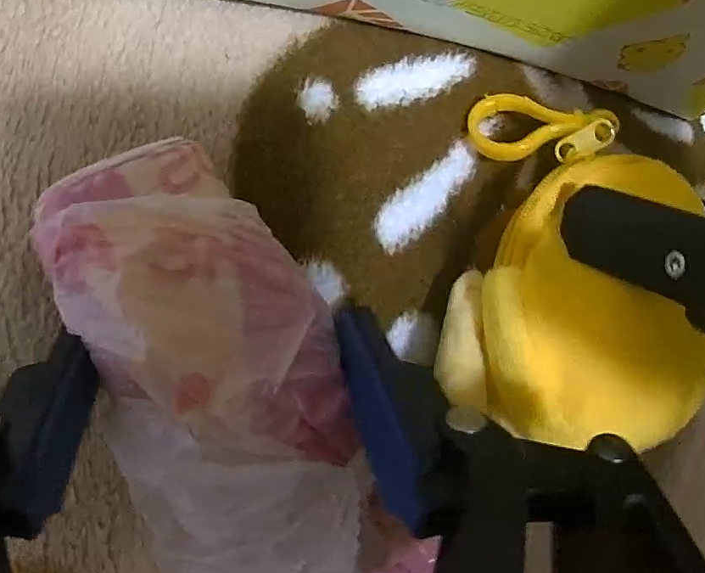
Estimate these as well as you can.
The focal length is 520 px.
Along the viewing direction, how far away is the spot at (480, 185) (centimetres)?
15.1 cm
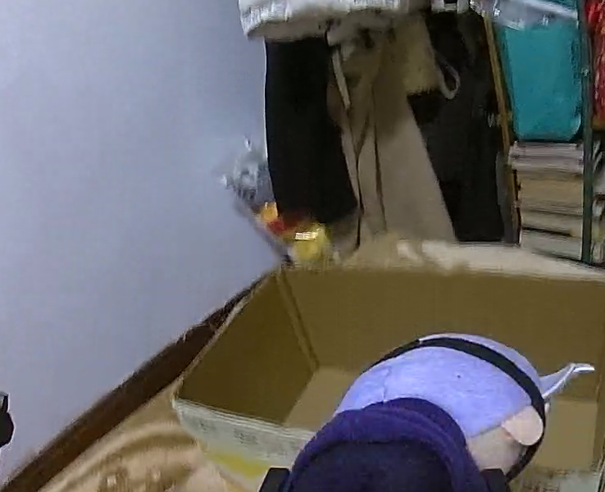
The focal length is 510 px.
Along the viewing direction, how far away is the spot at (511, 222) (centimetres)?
113.3 cm
